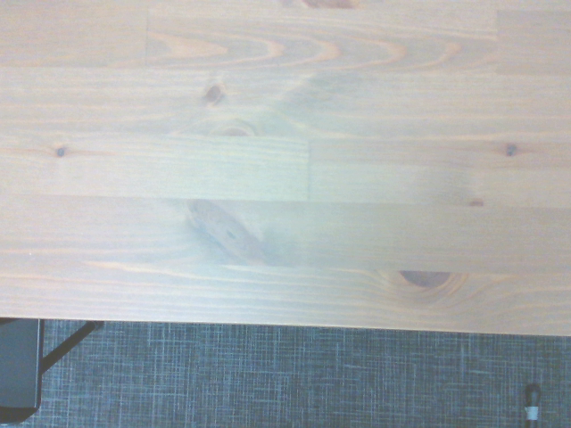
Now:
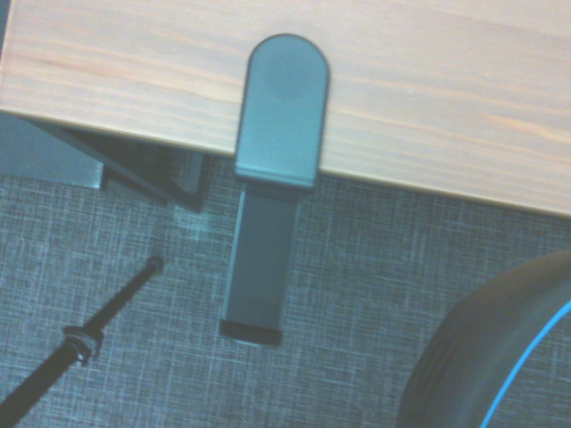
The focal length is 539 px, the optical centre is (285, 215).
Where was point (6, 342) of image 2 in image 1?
out of view
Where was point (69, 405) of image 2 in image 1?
out of view
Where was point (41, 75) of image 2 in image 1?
out of view
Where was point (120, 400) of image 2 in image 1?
out of view
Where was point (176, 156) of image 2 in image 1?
hidden
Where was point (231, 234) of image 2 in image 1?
hidden
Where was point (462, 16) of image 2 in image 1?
[61, 195]
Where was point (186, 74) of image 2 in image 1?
out of view
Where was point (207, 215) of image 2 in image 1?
hidden
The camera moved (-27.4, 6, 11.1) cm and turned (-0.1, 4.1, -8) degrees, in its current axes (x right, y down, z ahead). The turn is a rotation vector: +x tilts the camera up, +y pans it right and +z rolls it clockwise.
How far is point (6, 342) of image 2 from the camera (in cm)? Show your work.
Same point in image 1: out of view, so can't triangulate
Estimated depth: about 99.0 cm
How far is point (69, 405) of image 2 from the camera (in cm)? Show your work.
Same point in image 1: out of view, so can't triangulate
Estimated depth: about 98.5 cm
